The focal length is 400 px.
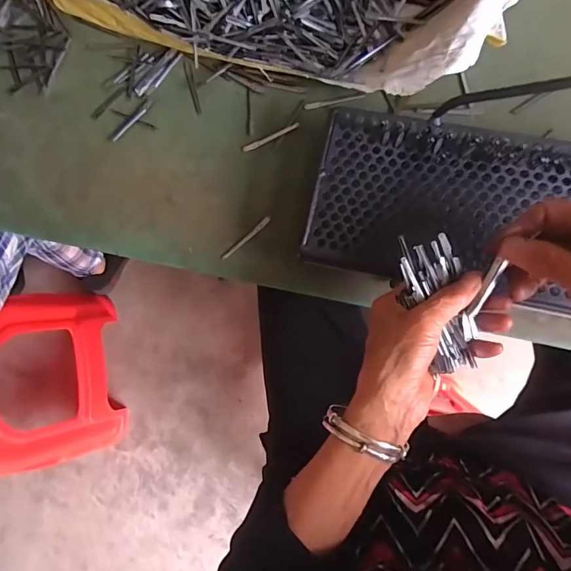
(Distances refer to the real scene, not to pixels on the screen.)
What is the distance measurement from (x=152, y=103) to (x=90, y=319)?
67.2cm

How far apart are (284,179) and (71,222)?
0.250m

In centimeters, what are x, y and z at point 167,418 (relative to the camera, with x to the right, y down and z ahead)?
(-30.0, 33.9, 103.0)

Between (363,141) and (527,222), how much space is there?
0.536 ft

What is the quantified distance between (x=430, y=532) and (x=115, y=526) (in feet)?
3.243

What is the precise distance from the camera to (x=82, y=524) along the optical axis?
1050 millimetres

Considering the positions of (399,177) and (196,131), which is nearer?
(399,177)

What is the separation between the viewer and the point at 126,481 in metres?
1.039

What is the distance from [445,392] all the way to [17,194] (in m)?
0.803

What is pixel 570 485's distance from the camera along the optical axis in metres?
0.413

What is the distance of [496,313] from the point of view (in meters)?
0.309

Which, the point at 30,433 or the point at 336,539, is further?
the point at 30,433

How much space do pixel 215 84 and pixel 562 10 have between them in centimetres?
38.5

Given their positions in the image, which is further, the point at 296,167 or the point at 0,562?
the point at 0,562

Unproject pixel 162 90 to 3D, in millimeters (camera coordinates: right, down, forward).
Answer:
(-145, -229, 475)

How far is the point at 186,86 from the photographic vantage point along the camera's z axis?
47.2 centimetres

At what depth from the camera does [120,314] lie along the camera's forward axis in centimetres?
106.7

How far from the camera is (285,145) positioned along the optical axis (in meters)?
0.453

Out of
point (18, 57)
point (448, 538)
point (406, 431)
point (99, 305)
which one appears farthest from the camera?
point (99, 305)

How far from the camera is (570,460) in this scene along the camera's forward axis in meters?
0.429

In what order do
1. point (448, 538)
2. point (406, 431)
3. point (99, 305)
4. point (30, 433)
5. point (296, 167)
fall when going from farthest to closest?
point (99, 305)
point (30, 433)
point (296, 167)
point (448, 538)
point (406, 431)

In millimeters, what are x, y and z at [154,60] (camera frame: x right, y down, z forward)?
(-155, -267, 478)

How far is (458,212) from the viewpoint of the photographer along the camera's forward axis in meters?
0.360
